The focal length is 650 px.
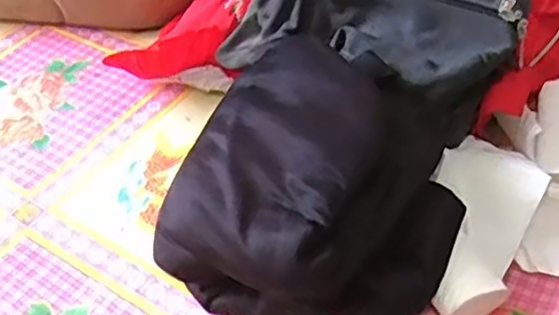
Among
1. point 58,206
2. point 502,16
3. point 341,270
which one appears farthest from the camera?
point 58,206

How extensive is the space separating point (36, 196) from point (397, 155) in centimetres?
48.5

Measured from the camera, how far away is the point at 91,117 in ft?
3.17

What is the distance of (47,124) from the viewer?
0.96 meters

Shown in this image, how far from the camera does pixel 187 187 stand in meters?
0.66

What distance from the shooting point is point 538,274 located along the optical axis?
69.5 cm

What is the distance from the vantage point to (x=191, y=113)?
0.94 meters

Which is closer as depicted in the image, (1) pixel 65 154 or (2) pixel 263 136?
(2) pixel 263 136

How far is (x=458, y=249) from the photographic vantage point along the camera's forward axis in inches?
28.09

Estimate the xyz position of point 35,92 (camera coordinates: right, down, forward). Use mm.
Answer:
(-379, -101, 1023)

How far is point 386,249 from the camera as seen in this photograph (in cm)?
61.6

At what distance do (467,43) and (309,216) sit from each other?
0.28 m

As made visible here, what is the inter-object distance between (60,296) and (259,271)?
278mm

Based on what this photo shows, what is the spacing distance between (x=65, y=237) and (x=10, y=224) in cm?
7.5

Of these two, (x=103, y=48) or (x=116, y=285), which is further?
(x=103, y=48)

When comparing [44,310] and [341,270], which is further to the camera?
[44,310]

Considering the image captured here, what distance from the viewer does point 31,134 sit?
3.132 feet

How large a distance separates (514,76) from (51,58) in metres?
0.73

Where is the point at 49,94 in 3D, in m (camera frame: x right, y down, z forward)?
(-0.355, -0.097, 1.017)

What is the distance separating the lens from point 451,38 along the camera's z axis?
728 millimetres

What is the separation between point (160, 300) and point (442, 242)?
0.31 metres

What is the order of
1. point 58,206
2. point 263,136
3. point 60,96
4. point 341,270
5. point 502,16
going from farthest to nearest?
point 60,96, point 58,206, point 502,16, point 263,136, point 341,270

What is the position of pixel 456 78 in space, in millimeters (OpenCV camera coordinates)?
(190, -85, 699)
